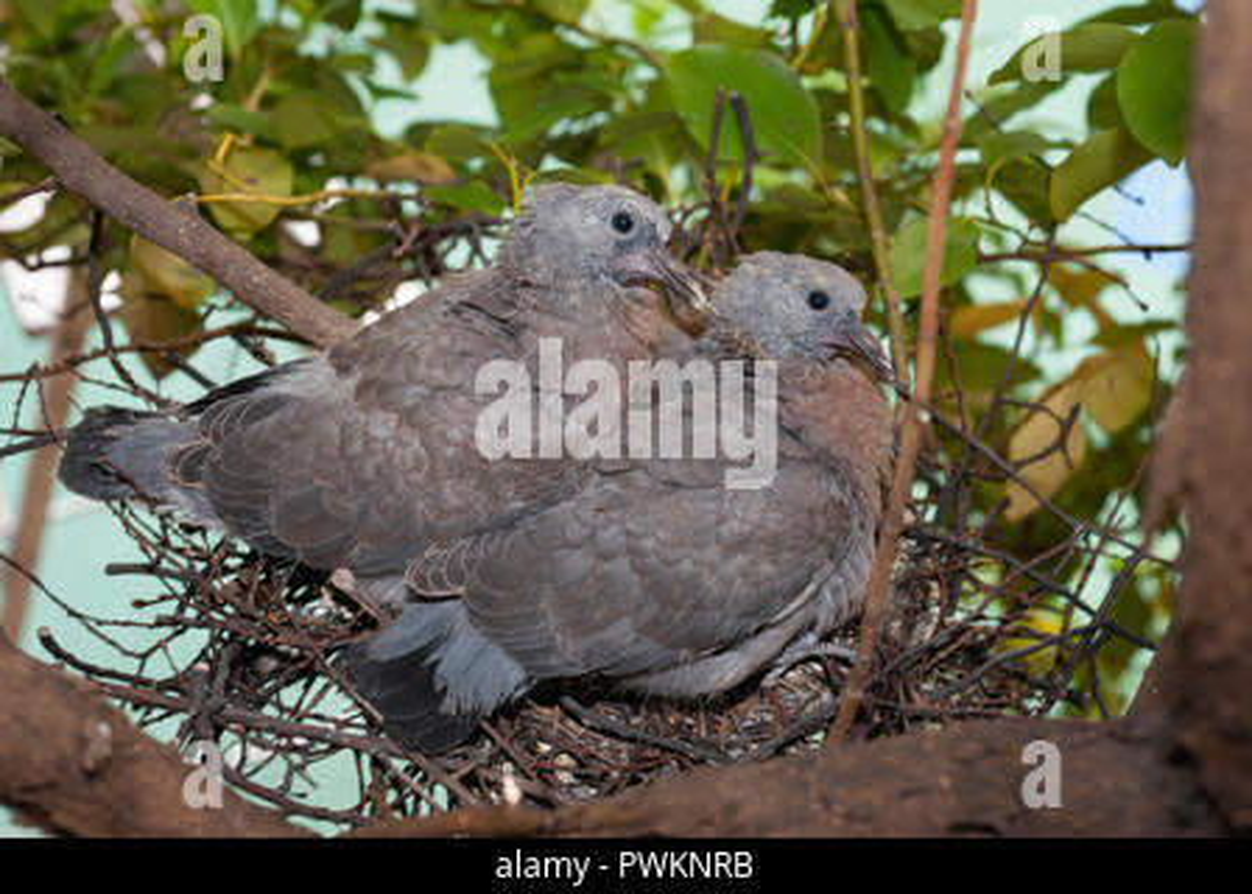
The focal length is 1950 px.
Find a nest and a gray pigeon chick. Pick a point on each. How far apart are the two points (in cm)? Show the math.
Nest: pixel (543, 741), depth: about 52.6 cm
Gray pigeon chick: pixel (395, 403), depth: about 52.2 cm
Difference across the image: about 9.9 cm
Depth difference = 52.6 - 52.2 = 0.4 cm
Total distance = sqrt(difference across the image^2 + depth difference^2) = sqrt(9.9^2 + 0.4^2) = 9.9 cm
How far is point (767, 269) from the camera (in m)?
0.558
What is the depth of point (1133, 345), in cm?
60.0
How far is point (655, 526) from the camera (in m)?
0.504
